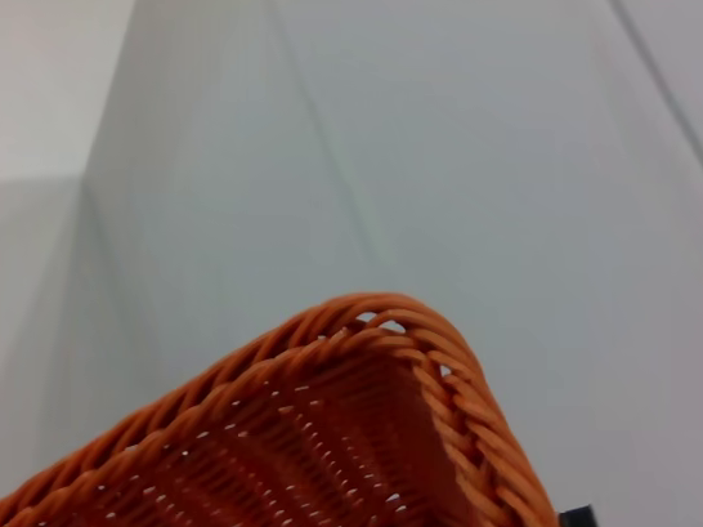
(1) i need the depth for point (x=131, y=329)
No need to be exact. Answer in a sentence.
Solution: From the viewpoint of this photo, point (x=131, y=329) is 94 cm away.
(2) Need depth of point (x=233, y=258) from the camera. No need to be exact. Answer in a sentence.
Solution: Judging by eye, point (x=233, y=258) is 81 cm from the camera.
(3) How far apart are point (x=9, y=93) and point (x=547, y=306) in real space, point to point? No need to be exact. Answer in a sentence.
Solution: Measured in 3D, the distance from point (x=9, y=93) to point (x=547, y=306) is 75 cm.
(4) How far off is point (x=160, y=249) from point (x=680, y=438)? No need to be exact. Answer in a sentence.
Solution: The straight-line distance between point (x=680, y=438) and point (x=160, y=249) is 62 cm.
(5) Depth check: is point (x=547, y=306) in front of point (x=160, y=249) from the camera's point of view? Reply YES or NO.
Solution: YES.
(6) Tell me how far into the scene point (x=680, y=438) sits, measured from the camera. No need to be exact. Answer in a sentence.
Solution: Looking through the camera, point (x=680, y=438) is about 49 cm away.
